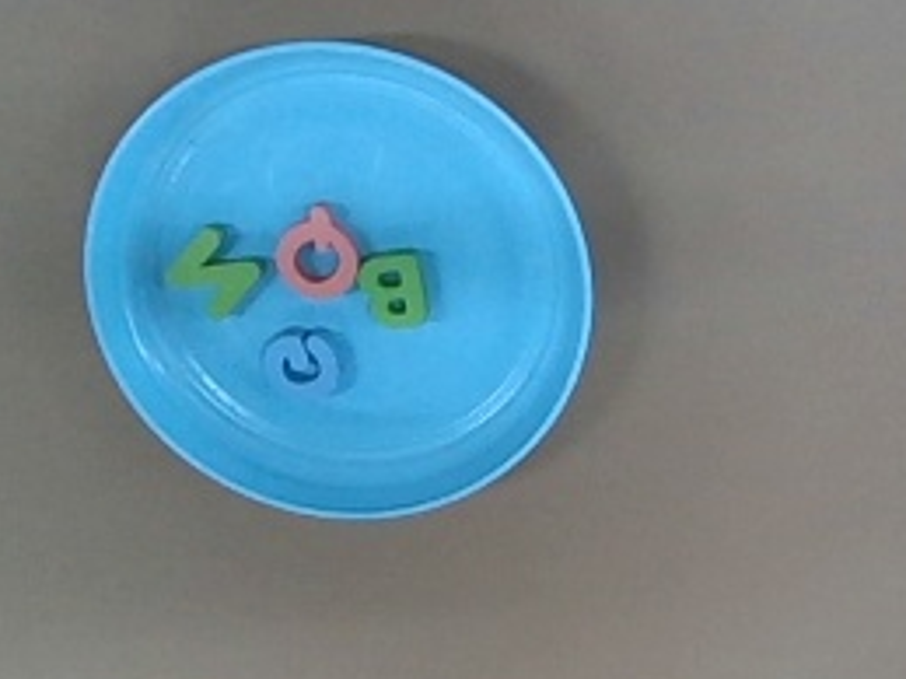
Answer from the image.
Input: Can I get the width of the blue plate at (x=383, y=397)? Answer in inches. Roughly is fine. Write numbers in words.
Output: Eight inches.
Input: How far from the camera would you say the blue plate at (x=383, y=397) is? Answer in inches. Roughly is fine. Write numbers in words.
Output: Twenty-two inches.
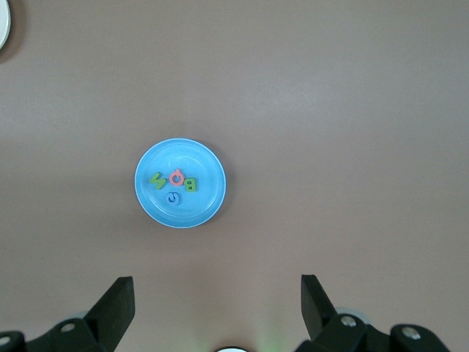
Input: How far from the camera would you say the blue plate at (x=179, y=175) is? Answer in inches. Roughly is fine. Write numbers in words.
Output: Twenty-five inches.
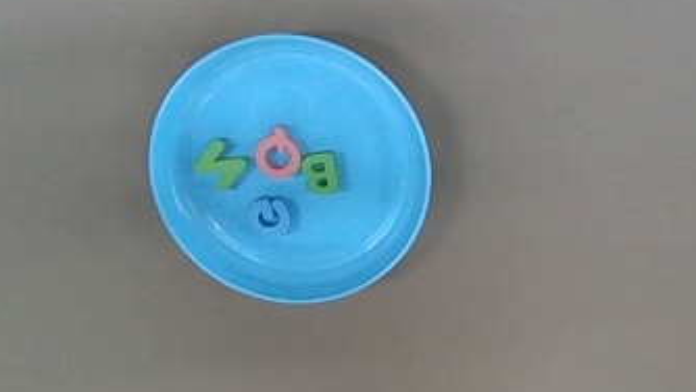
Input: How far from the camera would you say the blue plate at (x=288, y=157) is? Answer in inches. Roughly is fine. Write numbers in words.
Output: Twenty-three inches.
